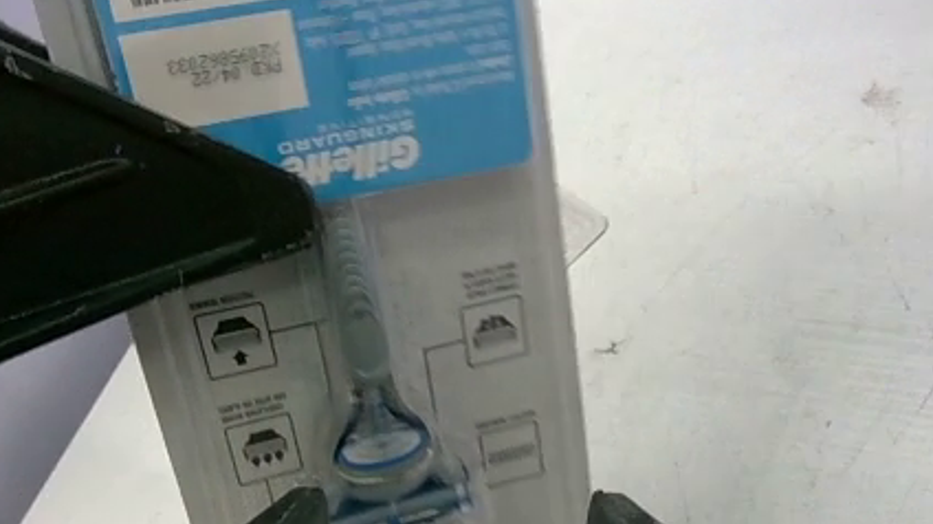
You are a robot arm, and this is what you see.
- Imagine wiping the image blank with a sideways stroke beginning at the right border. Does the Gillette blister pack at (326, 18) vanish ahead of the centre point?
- No
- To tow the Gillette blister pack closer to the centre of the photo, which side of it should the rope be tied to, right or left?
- Right
